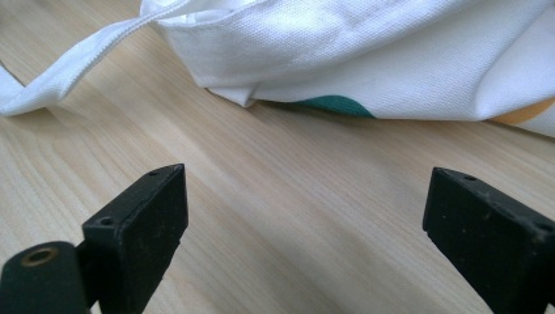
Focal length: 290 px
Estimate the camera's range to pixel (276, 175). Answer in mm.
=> Approximately 143 mm.
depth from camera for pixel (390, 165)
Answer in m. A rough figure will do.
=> It's roughly 0.14 m from the lens.
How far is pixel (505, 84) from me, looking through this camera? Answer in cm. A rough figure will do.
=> Maybe 12 cm.
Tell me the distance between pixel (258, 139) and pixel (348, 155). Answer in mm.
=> Estimated: 48 mm.
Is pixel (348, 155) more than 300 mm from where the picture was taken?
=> Nope.
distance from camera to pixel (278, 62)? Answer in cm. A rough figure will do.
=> I'd estimate 11 cm.
